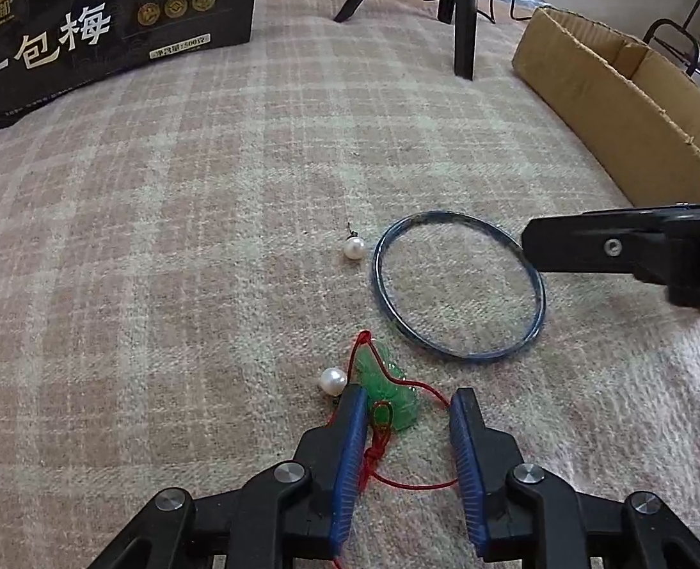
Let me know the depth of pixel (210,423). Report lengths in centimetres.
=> 11.2
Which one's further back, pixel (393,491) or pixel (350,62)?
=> pixel (350,62)
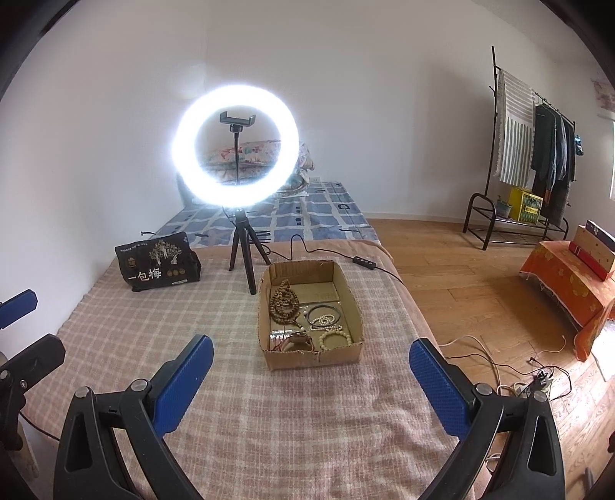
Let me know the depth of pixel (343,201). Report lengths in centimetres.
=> 128.4
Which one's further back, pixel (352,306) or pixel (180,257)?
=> pixel (180,257)
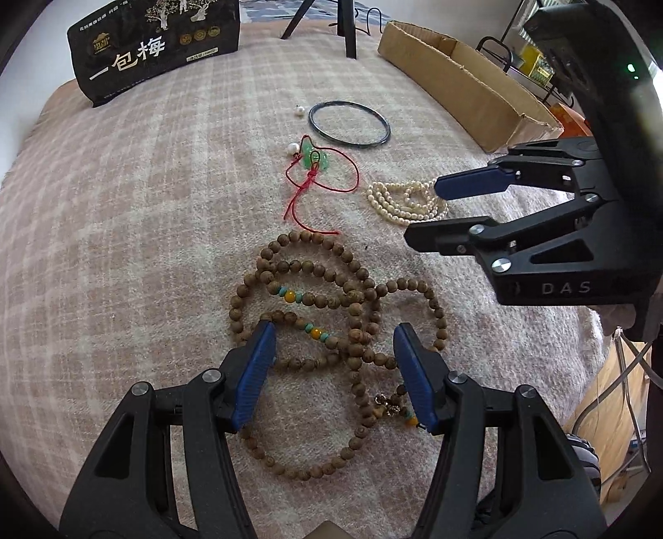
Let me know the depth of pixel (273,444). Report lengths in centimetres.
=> 10.0
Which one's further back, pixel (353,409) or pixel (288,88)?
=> pixel (288,88)
